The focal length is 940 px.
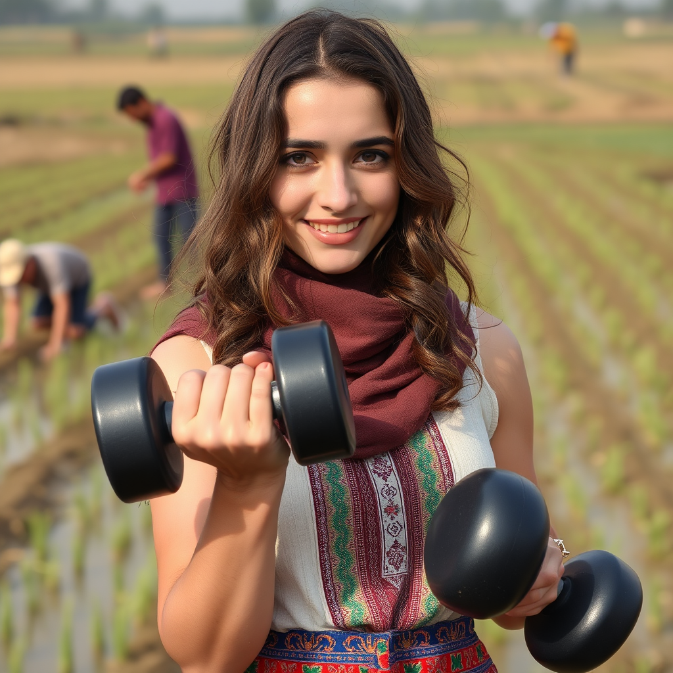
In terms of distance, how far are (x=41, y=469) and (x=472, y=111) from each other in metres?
27.9

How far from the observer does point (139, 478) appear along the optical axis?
4.39 feet

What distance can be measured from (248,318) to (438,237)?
1.28 feet

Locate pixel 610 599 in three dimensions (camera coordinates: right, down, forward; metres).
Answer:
(0.47, 0.45, 1.62)

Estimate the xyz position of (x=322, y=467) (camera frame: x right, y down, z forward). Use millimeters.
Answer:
(-23, 215, 1548)

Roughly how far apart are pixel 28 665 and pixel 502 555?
9.17 ft

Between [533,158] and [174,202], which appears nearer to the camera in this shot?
[174,202]

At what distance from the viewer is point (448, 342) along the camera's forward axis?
171 cm

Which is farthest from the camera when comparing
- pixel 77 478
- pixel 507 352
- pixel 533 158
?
pixel 533 158

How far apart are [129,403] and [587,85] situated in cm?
3852

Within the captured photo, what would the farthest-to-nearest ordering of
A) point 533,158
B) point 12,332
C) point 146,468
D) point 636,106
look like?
point 636,106
point 533,158
point 12,332
point 146,468

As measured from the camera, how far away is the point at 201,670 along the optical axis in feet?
4.77

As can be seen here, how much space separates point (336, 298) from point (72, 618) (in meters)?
2.81

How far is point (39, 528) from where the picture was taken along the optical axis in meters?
4.27

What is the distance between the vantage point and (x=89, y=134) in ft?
84.8

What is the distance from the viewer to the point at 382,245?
1.73 metres

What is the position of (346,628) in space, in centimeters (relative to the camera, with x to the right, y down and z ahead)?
(2, 47, 152)

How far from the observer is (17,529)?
4.52 meters

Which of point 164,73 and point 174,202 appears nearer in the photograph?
point 174,202

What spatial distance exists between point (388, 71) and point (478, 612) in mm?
891

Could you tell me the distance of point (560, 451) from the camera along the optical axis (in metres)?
5.38

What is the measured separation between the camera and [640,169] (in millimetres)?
16875
